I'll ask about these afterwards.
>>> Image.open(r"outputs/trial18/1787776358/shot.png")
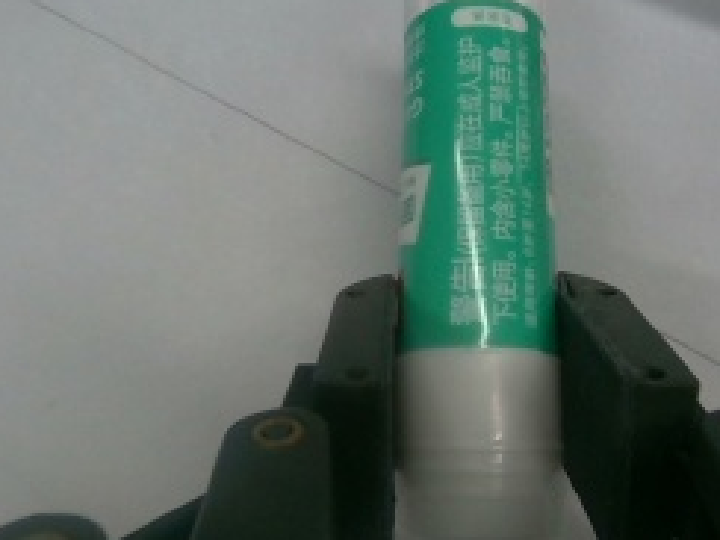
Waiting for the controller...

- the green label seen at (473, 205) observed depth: 3 inches
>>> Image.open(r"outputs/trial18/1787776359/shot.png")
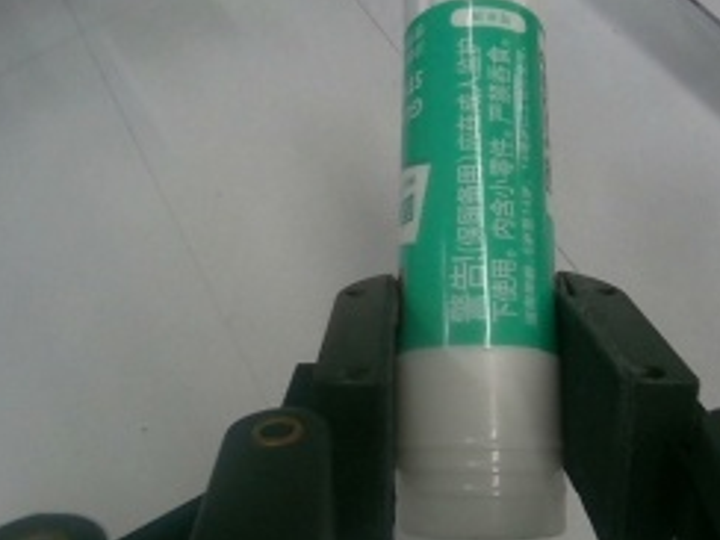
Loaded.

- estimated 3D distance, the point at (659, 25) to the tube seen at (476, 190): 6 inches
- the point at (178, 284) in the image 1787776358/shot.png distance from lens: 6 inches
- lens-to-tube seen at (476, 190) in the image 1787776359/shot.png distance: 3 inches
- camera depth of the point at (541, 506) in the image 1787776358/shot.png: 3 inches
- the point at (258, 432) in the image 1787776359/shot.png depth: 3 inches
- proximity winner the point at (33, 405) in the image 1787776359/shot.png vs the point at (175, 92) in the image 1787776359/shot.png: The point at (33, 405) in the image 1787776359/shot.png
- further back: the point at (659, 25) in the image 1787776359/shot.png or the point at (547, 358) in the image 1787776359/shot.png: The point at (659, 25) in the image 1787776359/shot.png
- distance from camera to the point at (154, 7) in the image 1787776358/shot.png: 6 inches
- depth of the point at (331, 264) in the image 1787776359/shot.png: 7 inches
